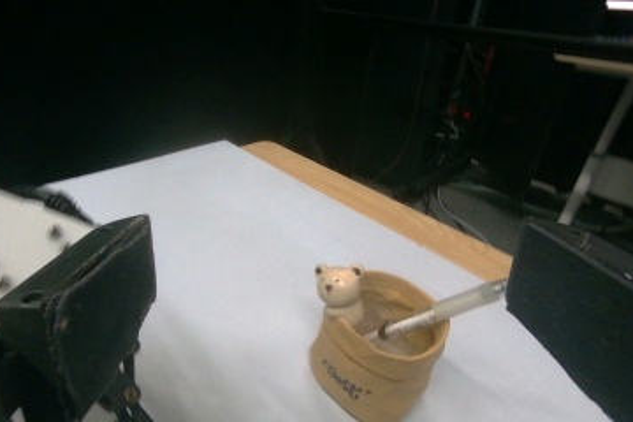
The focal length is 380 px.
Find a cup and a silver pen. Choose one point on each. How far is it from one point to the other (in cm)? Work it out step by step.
Cup: at (377, 361), depth ≈ 22.1 cm
Silver pen: at (447, 310), depth ≈ 23.0 cm
Difference in the image plane ≈ 5.2 cm
Depth difference = 23.0 - 22.1 = 0.9 cm
Straight-line distance = sqrt(difference in the image plane^2 + depth difference^2) = sqrt(5.2^2 + 0.9^2) = 5.3 cm
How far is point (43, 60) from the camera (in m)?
0.886
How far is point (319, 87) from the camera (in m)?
1.657
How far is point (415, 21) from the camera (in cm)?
110.0
